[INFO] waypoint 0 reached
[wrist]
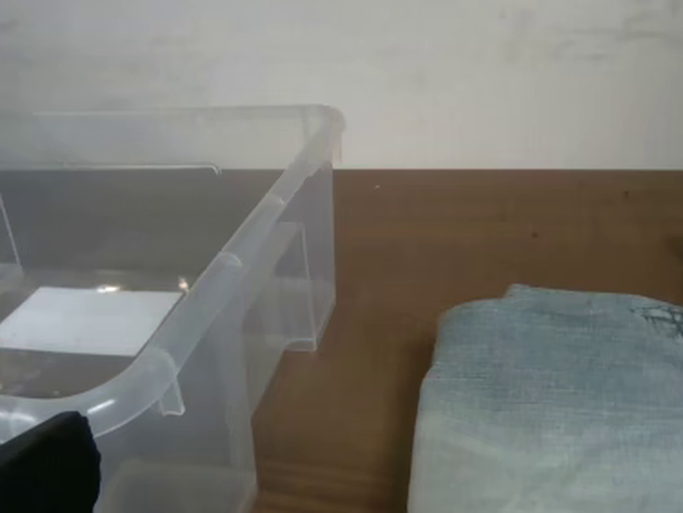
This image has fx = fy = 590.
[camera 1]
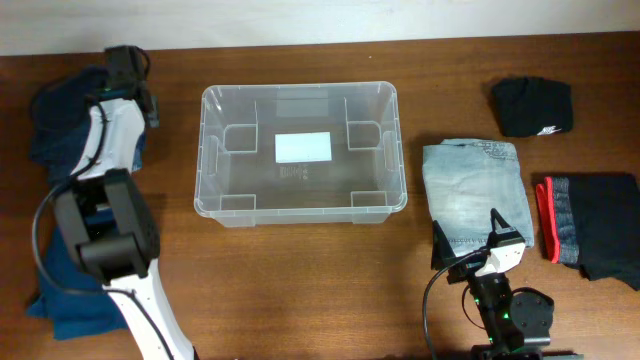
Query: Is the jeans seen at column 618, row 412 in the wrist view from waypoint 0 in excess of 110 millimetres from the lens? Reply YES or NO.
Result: YES
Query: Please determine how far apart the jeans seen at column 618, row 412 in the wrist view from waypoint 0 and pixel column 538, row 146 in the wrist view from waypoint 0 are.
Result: It comes to 385 millimetres.
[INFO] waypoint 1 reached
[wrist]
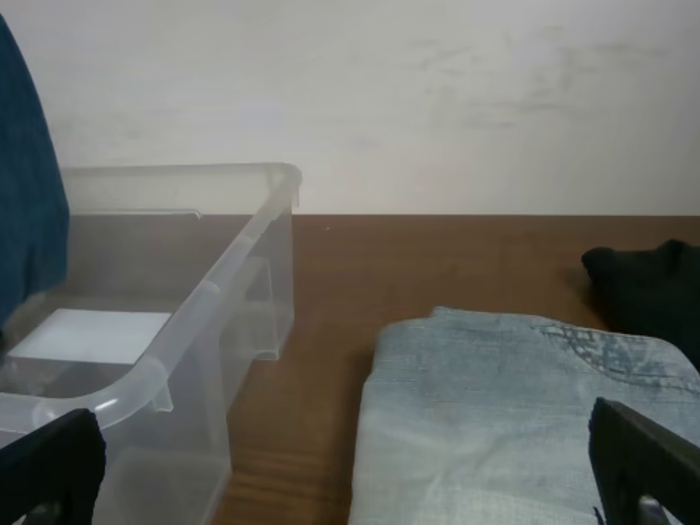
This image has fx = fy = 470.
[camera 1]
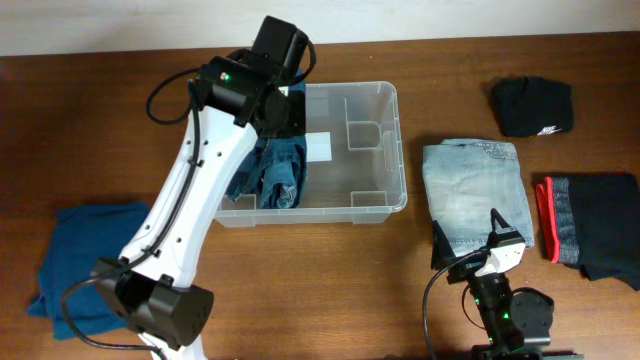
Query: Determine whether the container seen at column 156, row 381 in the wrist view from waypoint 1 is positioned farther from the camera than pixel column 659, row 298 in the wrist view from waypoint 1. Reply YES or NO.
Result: NO
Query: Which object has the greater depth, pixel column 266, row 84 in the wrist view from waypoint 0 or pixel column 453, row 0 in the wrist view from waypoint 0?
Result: Pixel column 266, row 84 in the wrist view from waypoint 0 is the more distant one.
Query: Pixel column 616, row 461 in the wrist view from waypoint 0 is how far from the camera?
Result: About 243 millimetres from the camera.
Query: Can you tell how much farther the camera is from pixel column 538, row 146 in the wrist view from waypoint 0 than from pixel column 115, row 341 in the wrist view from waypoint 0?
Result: Around 172 millimetres, I think.
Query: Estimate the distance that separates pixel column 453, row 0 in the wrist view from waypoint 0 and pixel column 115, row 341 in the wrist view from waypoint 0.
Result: Roughly 411 millimetres in a straight line.
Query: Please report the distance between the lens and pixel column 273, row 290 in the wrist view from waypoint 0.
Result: The depth is 321 millimetres.
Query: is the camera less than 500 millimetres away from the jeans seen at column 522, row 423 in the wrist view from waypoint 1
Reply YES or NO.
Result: YES
